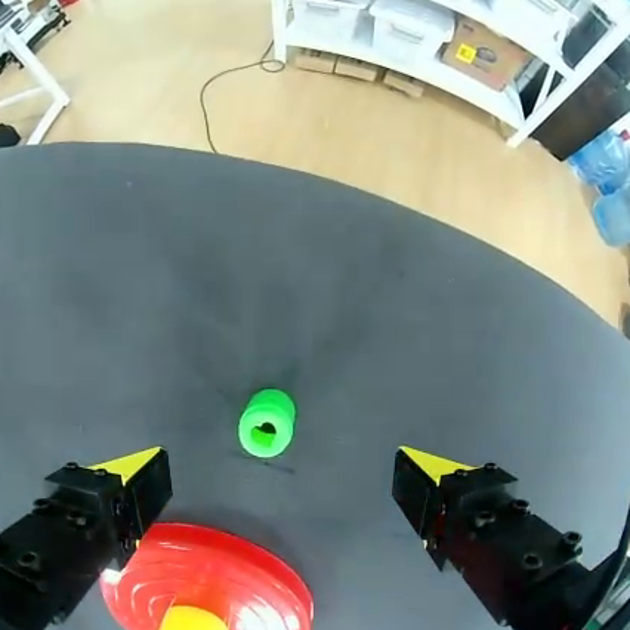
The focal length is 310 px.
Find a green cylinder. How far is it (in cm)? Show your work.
Position in the image: (266, 426)
Edge pixels: (240, 423), (293, 423)
Apparent size = 293 − 240 = 53 px
True size ≈ 2.3 cm
Depth = focal length × true size / apparent size = 310 × 2.3 / 53 = 13.5 cm
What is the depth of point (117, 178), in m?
0.18
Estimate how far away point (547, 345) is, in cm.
18.2
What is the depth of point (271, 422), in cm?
13.0
